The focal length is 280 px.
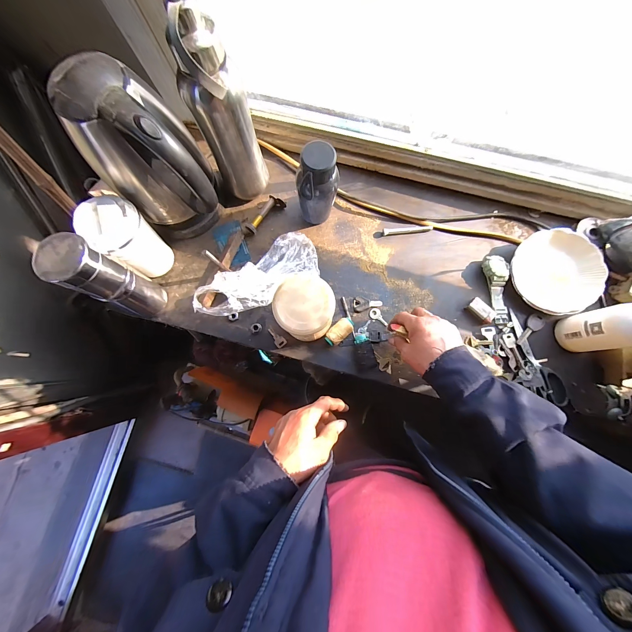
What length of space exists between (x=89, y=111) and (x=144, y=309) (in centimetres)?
26.7

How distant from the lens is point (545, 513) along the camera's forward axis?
26.1 centimetres

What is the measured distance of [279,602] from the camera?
0.585 feet

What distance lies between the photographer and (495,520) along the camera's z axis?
0.216 meters

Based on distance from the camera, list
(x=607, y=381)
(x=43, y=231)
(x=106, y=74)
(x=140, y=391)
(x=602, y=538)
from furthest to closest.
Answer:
1. (x=140, y=391)
2. (x=43, y=231)
3. (x=607, y=381)
4. (x=106, y=74)
5. (x=602, y=538)

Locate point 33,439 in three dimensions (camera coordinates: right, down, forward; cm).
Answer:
(-70.7, 30.9, 69.5)

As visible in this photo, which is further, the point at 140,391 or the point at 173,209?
the point at 140,391

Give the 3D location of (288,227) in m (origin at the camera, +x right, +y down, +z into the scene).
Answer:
(-0.050, -0.164, 0.518)

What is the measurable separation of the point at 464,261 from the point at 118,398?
3.694 feet

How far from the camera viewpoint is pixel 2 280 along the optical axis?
647 millimetres

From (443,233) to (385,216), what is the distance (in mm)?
111

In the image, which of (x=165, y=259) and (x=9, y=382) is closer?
(x=165, y=259)

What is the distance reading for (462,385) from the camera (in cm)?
34.3

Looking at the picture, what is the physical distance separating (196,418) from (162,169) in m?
0.679

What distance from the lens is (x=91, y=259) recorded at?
1.087 feet

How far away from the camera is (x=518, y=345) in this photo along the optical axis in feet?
1.571

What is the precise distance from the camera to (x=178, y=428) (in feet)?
3.623

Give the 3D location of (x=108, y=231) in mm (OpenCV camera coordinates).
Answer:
(-286, -116, 384)

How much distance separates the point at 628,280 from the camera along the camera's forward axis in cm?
47.4

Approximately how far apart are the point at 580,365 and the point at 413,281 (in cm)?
30.9

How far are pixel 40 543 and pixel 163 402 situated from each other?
0.849m

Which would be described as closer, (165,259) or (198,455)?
(165,259)

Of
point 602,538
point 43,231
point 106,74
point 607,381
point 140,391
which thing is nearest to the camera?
point 602,538
